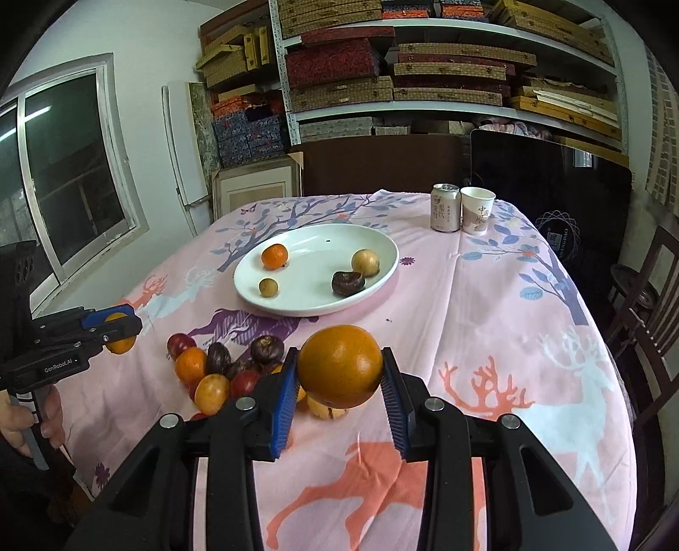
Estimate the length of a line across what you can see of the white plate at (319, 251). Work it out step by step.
Real size ≈ 24.3 cm
Opposite edges: (235, 283), (398, 256)
Size in the image = √((398 − 235)² + (283 − 256)²) = 165 px
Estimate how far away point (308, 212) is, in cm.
66.3
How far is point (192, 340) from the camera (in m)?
0.29
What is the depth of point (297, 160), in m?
1.24
